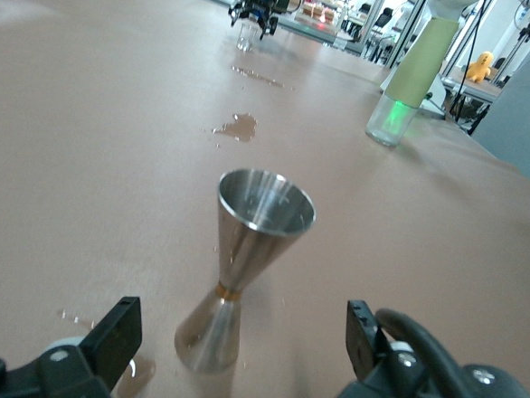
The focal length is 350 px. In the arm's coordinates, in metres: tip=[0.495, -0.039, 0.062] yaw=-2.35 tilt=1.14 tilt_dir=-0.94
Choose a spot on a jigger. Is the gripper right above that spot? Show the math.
Jigger: pixel (243, 269)
Going straight down, the gripper lands at: (211, 394)
Offset right in the picture ≈ -0.006 m, after correcting for the viewing angle (in raw pixels, the point is right of the landing spot)
Offset up in the picture ≈ 0.016 m
Picture right, in the arm's axes = (cos(yaw), sin(yaw)) = (cos(-2.35), sin(-2.35)) = (-0.703, -0.711)
Picture up, in the arm's axes = (-sin(yaw), cos(yaw)) = (0.711, -0.703)
Move = offset right · picture right + offset up · picture up = -0.006 · (-0.703, -0.711) + 0.016 · (0.711, -0.703) = (0.016, -0.007) m
Goal = tip + move = (0.495, -0.039) + (0.016, -0.007) = (0.511, -0.046) m
Length of the move = √(0.016² + (-0.007)²) = 0.017 m
Lined up (within 0.02 m)? 0.017 < 0.02, so yes
